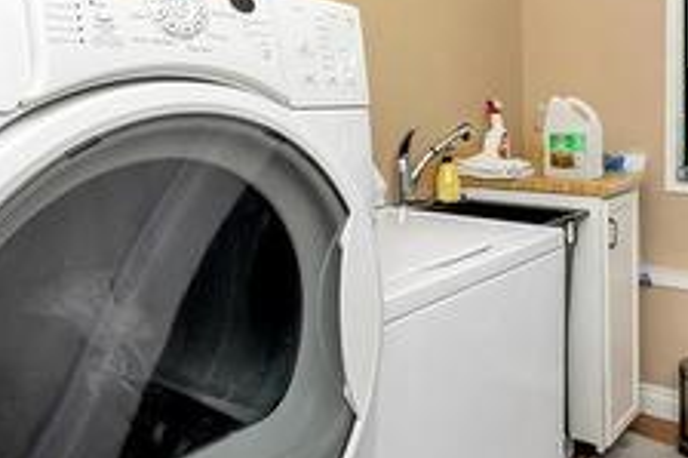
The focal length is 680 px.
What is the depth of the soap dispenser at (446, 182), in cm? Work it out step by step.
Edges: (448, 155), (447, 204)
Physical size ~ 14.6 cm
Apparent size = sqrt((448 - 447)**2 + (204 - 155)**2) = 49 px
Depth = focal length * physical size / apparent size = 680 * 14.6 / 49 = 202.6 cm
